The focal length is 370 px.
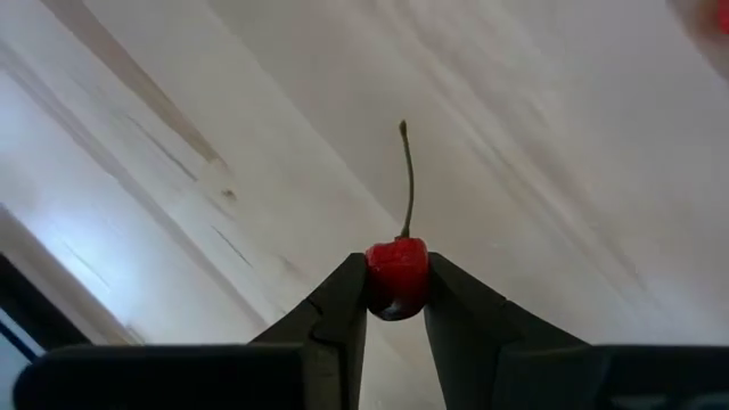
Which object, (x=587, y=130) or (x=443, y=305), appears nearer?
(x=443, y=305)

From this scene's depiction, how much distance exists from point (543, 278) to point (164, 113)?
0.198m

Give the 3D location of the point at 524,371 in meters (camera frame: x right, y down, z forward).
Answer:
(0.023, 0.024, 0.053)

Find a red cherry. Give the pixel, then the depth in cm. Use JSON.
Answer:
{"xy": [396, 273], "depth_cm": 9.2}

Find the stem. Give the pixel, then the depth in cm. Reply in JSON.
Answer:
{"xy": [411, 185], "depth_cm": 17.0}

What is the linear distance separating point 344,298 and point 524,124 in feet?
0.403

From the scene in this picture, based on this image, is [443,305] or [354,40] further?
[354,40]

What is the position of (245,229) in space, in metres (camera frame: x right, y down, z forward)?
(-0.062, 0.011, 0.186)

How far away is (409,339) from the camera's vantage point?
0.189m

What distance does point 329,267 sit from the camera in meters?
0.186

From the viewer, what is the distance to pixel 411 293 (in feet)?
0.305

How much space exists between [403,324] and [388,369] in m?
0.028

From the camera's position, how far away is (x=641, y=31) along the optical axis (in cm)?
14.4

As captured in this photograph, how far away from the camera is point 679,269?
16.4 cm

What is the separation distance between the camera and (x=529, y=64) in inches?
6.00

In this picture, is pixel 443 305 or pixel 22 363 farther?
pixel 22 363

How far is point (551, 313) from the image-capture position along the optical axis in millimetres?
177

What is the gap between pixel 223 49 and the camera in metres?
0.166

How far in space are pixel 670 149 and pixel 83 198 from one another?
28.2 cm
